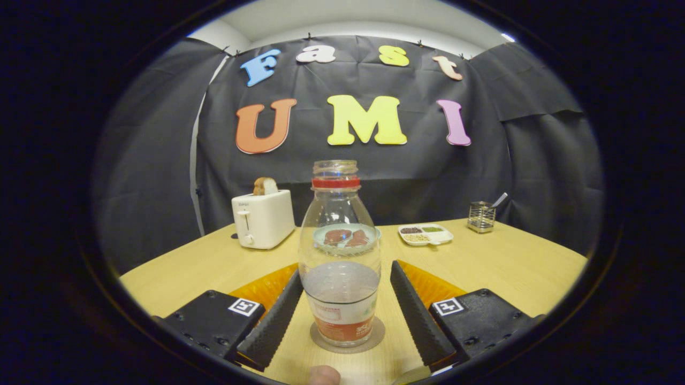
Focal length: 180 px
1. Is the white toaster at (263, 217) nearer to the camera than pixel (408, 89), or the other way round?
The white toaster at (263, 217).
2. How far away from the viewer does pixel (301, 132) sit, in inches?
27.2 in.
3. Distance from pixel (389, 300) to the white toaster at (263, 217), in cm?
36.3 cm.
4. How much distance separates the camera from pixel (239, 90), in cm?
65.2 cm.
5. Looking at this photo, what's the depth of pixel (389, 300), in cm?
23.7 cm.
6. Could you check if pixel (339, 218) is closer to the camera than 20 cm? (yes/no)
Yes.
